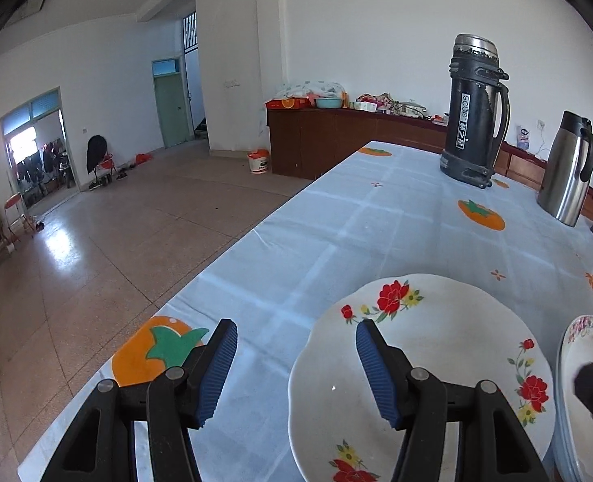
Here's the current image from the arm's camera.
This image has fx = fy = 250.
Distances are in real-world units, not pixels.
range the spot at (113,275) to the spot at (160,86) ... 4.93 m.
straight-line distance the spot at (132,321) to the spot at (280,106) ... 2.27 m.
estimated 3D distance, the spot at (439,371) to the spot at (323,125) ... 2.39 m.
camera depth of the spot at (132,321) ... 1.12 m.
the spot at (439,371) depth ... 0.13 m.
